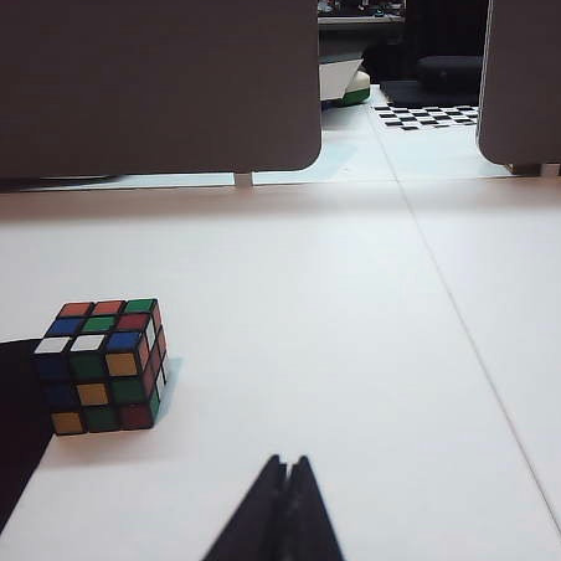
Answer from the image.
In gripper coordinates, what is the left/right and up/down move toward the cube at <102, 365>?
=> left 12.9 centimeters; down 13.2 centimeters
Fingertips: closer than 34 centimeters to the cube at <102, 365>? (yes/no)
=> yes
